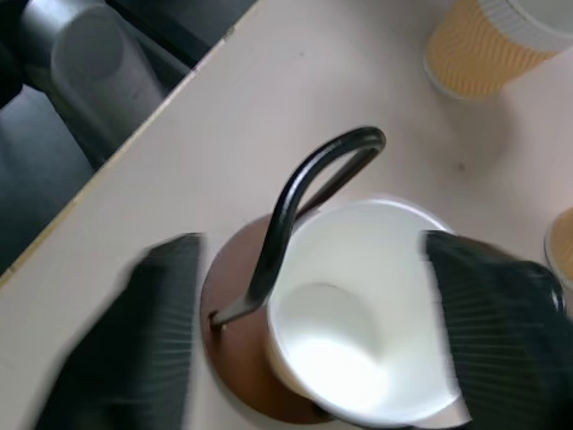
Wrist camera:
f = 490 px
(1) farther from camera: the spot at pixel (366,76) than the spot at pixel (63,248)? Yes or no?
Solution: Yes.
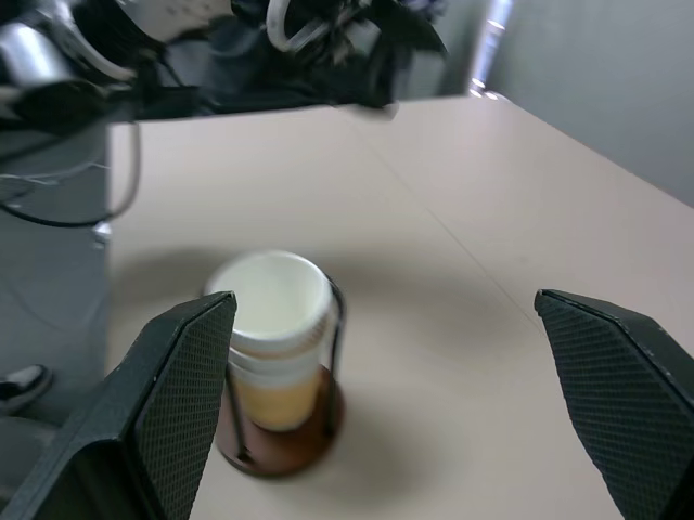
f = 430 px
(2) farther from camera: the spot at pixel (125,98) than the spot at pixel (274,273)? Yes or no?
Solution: Yes.
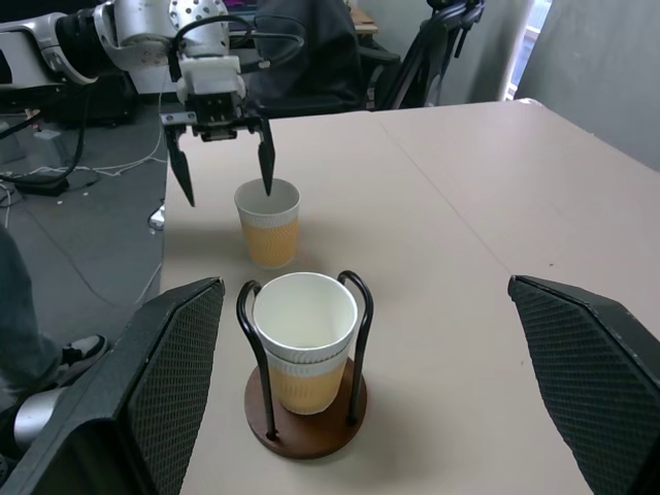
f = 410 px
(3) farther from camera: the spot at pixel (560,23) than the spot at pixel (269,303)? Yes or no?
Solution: Yes.
